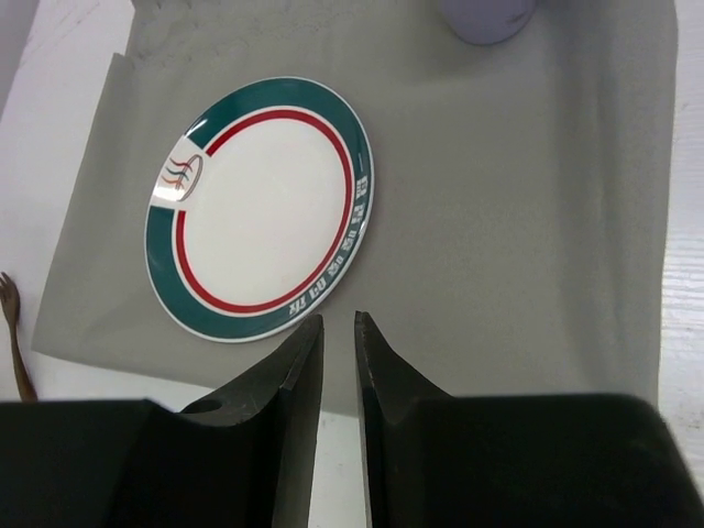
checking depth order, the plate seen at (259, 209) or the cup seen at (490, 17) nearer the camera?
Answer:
cup
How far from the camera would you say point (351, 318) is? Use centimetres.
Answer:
27.9
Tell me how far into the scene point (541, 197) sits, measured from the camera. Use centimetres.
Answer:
24.3
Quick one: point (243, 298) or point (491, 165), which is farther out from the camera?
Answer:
point (243, 298)
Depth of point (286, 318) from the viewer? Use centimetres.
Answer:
28.6
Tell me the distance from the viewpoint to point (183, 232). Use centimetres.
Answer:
35.3
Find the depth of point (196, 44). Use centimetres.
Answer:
41.0
